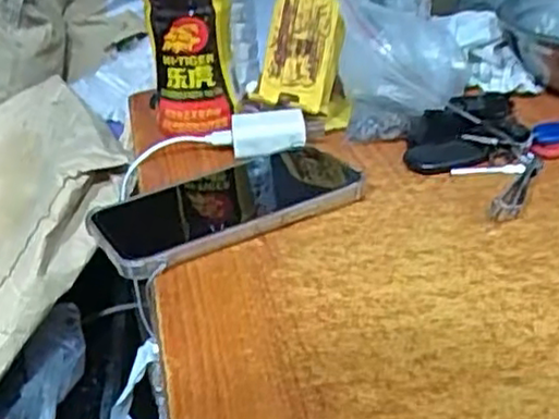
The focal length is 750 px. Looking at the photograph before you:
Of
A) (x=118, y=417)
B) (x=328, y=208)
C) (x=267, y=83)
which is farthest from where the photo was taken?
(x=118, y=417)

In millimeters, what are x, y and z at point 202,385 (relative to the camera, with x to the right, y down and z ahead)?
(-35, 80, 340)

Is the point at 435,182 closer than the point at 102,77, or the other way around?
the point at 435,182

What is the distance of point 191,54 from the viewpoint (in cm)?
55.6

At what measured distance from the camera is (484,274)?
400 mm

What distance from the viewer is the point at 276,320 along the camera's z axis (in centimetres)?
37.9

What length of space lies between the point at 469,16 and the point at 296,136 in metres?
0.227

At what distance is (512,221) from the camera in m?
0.441

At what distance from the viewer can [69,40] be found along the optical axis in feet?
4.680

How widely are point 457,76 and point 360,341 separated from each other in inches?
10.14

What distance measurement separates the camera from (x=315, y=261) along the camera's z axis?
42.4 centimetres

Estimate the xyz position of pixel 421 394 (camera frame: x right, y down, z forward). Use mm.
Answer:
(61, 79, 324)

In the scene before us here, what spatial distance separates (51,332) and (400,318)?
553 mm

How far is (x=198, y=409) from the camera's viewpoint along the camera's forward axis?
325mm

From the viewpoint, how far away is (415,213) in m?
0.464

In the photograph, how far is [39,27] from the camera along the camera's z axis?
1.367 m

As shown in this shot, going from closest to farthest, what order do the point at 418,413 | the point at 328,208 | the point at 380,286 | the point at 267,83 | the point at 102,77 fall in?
the point at 418,413
the point at 380,286
the point at 328,208
the point at 267,83
the point at 102,77

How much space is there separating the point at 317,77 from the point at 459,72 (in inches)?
4.09

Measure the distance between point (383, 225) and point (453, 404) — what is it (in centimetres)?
15.0

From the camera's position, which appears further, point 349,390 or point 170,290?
point 170,290

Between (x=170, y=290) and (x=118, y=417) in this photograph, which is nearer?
(x=170, y=290)

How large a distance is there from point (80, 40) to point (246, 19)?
2.851ft

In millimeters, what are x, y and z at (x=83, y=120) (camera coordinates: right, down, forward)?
(-201, -91, 766)
